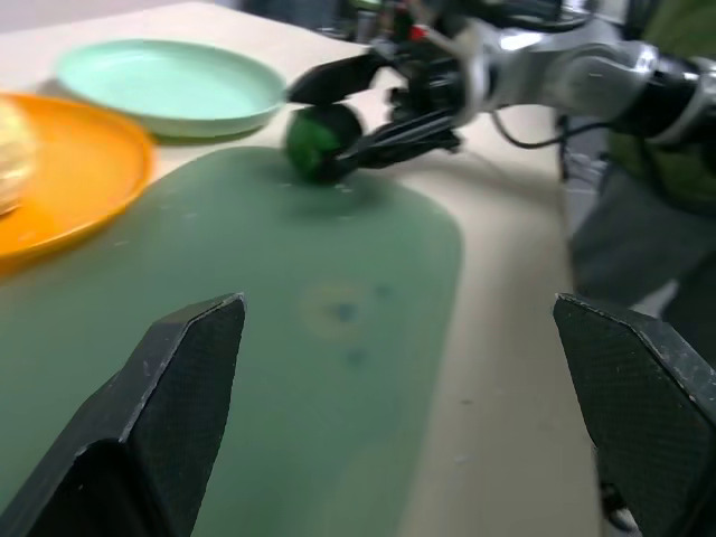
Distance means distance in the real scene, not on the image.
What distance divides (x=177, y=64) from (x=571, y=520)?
0.50 m

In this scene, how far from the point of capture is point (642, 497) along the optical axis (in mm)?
69

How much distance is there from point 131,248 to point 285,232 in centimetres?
8.6

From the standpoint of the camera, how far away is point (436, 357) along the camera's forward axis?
222mm

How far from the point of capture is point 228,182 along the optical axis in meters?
0.31

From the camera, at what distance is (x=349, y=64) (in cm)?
30.4

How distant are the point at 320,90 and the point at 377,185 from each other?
0.08 metres

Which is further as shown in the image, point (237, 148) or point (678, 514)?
point (237, 148)

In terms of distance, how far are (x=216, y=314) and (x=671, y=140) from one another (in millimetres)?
369

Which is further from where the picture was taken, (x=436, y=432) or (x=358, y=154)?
(x=358, y=154)

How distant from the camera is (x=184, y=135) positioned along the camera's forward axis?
1.123 feet

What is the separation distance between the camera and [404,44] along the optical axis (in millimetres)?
297

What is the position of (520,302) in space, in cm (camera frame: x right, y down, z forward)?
(10.1, 2.1, 27.0)

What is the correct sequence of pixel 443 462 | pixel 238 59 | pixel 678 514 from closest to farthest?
pixel 678 514
pixel 443 462
pixel 238 59

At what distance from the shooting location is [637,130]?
1.055 feet

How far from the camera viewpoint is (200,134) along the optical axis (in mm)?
346

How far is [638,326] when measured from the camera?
0.238 feet

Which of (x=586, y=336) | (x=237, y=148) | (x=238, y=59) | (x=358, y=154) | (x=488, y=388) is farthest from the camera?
(x=238, y=59)

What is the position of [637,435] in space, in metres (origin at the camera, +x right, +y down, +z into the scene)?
(0.045, 0.027, 0.070)

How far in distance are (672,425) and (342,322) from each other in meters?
0.17

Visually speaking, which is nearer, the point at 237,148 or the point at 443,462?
the point at 443,462

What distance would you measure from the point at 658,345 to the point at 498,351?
171mm

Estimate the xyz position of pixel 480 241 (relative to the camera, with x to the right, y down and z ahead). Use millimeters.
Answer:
(88, -19, 312)
